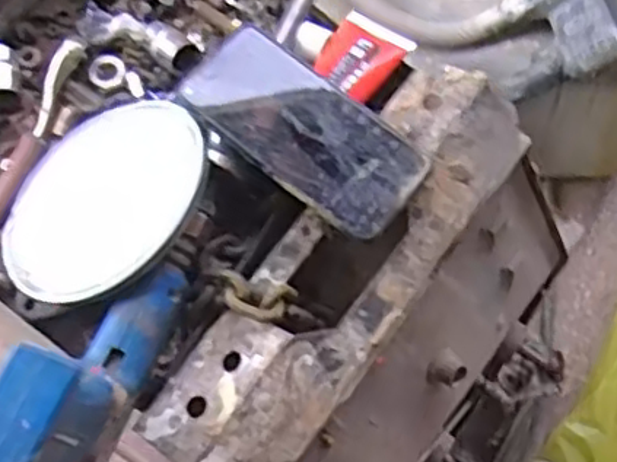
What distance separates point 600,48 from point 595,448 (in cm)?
60.3

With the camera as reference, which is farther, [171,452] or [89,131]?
[89,131]

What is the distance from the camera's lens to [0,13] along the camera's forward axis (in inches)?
25.45

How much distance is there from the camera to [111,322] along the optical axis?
51.7cm

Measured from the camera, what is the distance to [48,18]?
666mm

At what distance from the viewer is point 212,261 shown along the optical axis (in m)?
0.560

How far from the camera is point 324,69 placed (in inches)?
23.35

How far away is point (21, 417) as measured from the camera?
1.259 ft

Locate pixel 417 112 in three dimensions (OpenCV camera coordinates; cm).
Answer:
(7.5, -8.1, 57.4)

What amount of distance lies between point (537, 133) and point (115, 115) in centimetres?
84.2

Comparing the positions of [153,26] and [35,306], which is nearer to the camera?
[35,306]

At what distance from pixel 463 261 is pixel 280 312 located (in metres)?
0.179

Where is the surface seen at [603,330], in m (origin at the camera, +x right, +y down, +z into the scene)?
(0.501, 0.169, 1.412)

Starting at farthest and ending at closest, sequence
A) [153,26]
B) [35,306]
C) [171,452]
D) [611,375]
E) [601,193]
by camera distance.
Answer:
[601,193] → [611,375] → [153,26] → [35,306] → [171,452]

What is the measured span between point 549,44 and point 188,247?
2.561 feet

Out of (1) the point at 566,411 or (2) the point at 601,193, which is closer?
(1) the point at 566,411

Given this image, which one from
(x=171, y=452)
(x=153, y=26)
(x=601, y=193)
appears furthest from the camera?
(x=601, y=193)

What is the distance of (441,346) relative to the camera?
670 millimetres

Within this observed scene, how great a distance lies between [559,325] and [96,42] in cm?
101.4

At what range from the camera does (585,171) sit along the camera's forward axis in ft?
4.606

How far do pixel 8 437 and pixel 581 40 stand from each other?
3.065 feet

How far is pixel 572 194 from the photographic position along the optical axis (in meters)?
1.487

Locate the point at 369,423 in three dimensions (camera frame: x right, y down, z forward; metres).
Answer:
(0.047, 0.146, 0.645)
